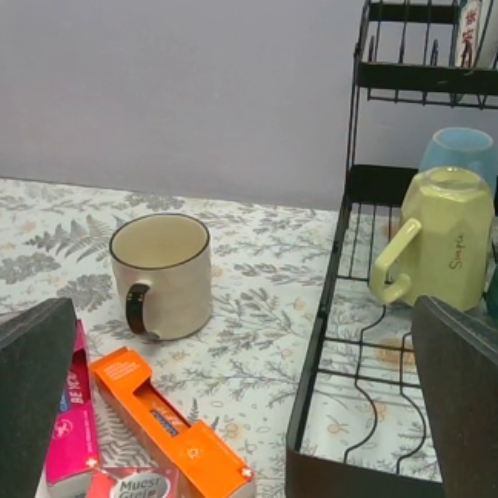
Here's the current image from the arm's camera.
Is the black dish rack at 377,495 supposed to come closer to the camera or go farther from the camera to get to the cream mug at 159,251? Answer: Farther.
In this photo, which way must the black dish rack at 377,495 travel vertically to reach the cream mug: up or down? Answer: Up.
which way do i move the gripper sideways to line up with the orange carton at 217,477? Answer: Left.
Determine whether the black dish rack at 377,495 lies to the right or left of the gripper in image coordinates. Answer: Right.
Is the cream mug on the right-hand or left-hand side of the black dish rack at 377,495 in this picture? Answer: Left.
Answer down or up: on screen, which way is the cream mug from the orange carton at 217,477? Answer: Up.
